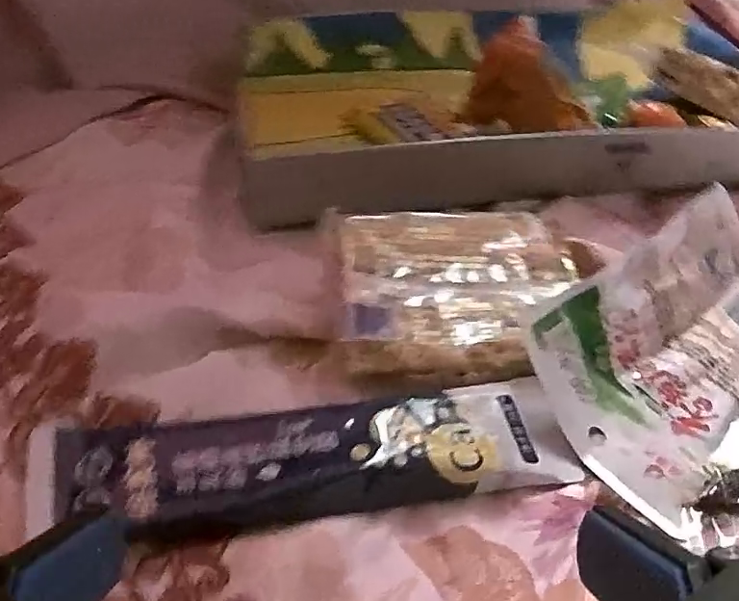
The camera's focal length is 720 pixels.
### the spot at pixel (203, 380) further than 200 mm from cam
Yep.

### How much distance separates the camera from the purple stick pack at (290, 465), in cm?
Approx. 21.0 cm.

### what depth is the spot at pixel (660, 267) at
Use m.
Approx. 0.272 m.

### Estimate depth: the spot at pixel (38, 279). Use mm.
Approx. 274 mm.

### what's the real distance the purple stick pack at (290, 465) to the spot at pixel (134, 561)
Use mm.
Approx. 55 mm.

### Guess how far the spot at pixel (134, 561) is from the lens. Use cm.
Approx. 19.2 cm.

